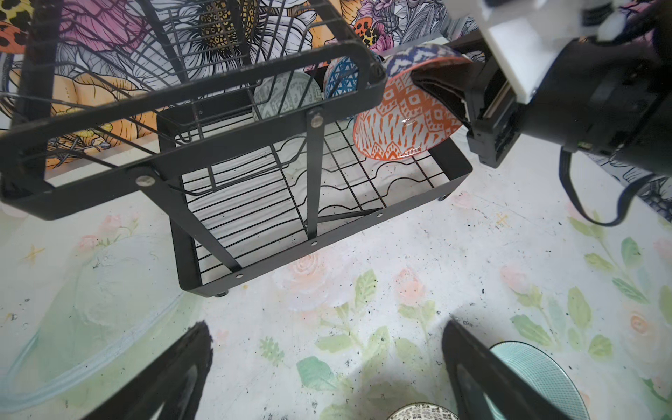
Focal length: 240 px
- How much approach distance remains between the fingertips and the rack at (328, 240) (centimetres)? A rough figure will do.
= 20
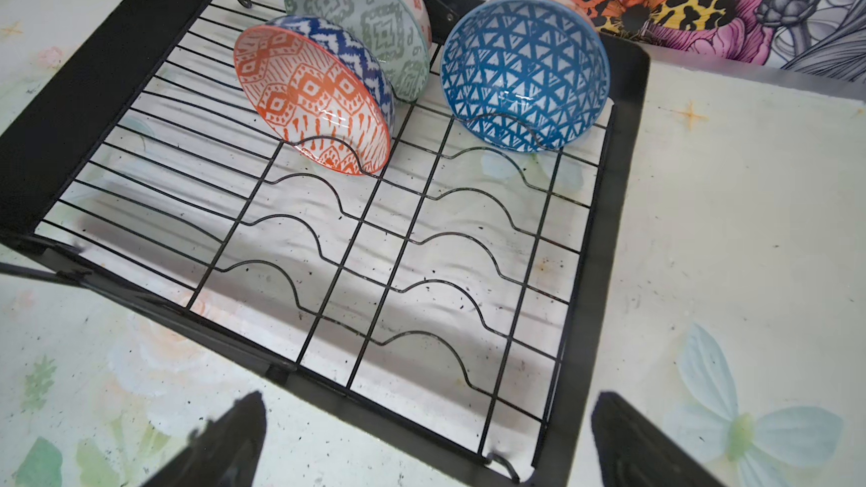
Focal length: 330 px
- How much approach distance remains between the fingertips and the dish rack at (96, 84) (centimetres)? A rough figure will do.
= 23
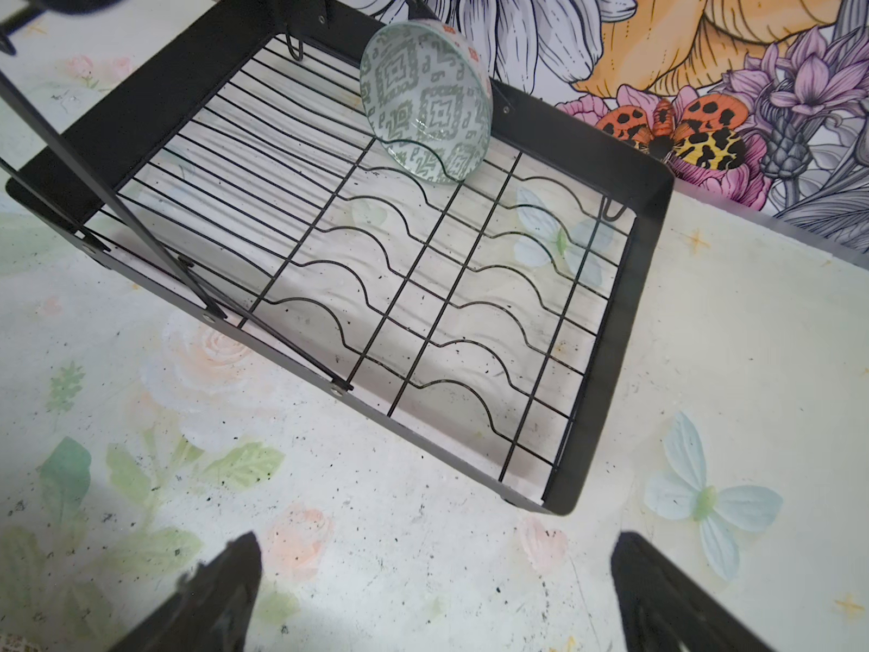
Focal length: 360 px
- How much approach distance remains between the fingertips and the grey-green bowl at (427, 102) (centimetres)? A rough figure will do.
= 34
